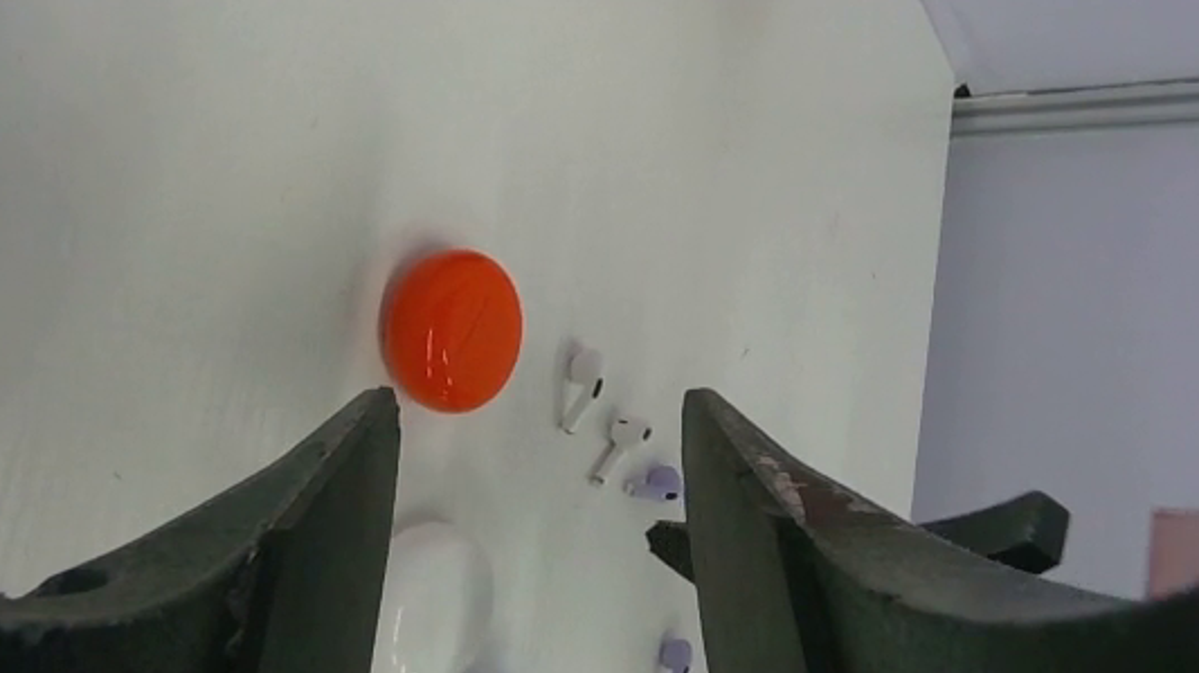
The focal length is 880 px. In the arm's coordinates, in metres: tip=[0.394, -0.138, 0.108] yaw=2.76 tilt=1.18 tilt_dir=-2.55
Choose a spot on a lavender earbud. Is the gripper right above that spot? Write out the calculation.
Lavender earbud: pixel (675, 656)
Going straight down, the gripper lands at: (200, 373)
Gap right in the picture ≈ 0.235 m
Gap up in the picture ≈ -0.150 m
Picture right, in the arm's axes = (cos(yaw), sin(yaw)) = (cos(2.76), sin(2.76)) = (-0.928, 0.372)
Picture up, in the arm's axes = (-sin(yaw), cos(yaw)) = (-0.372, -0.928)
Move = gap right · picture right + gap up · picture up = 0.235 · (-0.928, 0.372) + (-0.150) · (-0.372, -0.928) = (-0.162, 0.227) m
Goal = tip + move = (0.394, -0.138) + (-0.162, 0.227) = (0.232, 0.089) m
Distance to move = √((-0.162)² + 0.227²) = 0.279 m
Lined up (within 0.02 m)? 0.279 ≥ 0.02, so no
